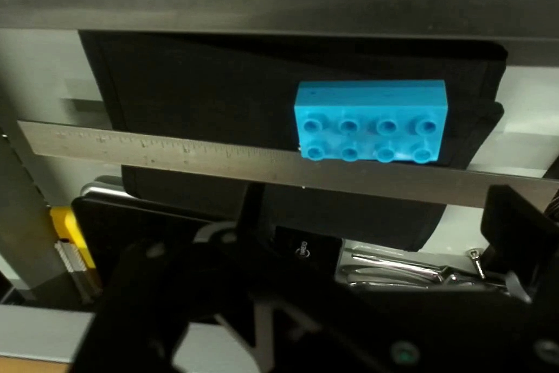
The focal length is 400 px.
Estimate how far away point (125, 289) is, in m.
0.091
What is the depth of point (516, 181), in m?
0.211
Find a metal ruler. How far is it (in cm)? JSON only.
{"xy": [216, 157], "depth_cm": 23.2}
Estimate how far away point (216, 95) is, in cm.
20.8
